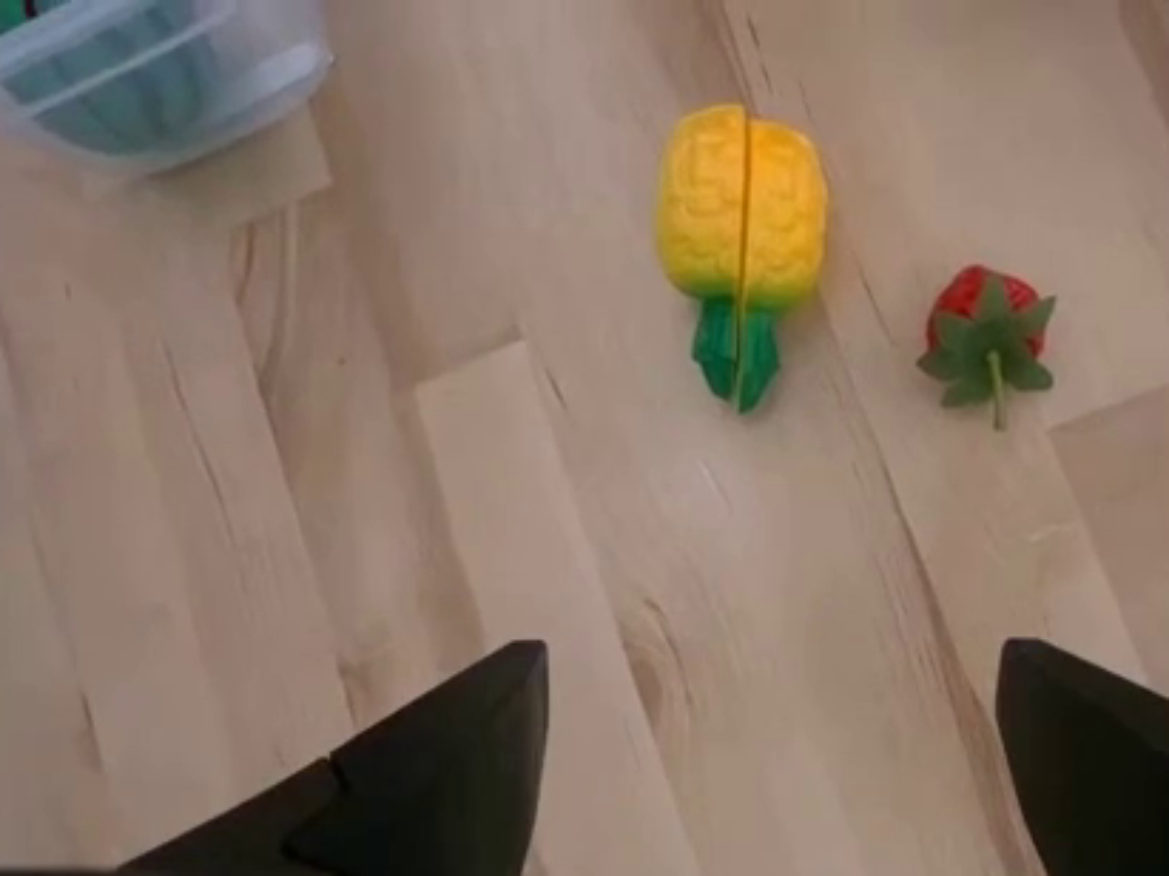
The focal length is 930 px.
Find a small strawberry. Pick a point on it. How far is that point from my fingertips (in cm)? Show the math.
Where the fingertips would meet: pixel (791, 677), depth ≈ 10.9 cm
Small strawberry: pixel (988, 317), depth ≈ 24.1 cm
Forward = object depth - fingertip depth = 24.1 - 10.9 = 13.2 cm
Right of the fingertips ≈ 6.4 cm
Down from the fingertips ≈ -7.2 cm
Distance = √(forward² + right² + down²) = √(13.2² + 6.4² + (-7.2)²) = 16.3 cm
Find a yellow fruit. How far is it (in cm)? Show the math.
Pixel: (743, 194)
Opposite edges: (742, 109), (742, 410)
Apparent size = 410 - 109 = 301 px
Real size ≈ 8.1 cm
Depth = focal length × real size / apparent size = 930 × 8.1 / 301 = 25.0 cm
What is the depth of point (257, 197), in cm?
31.9
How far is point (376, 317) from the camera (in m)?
0.306
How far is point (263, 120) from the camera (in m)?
0.318
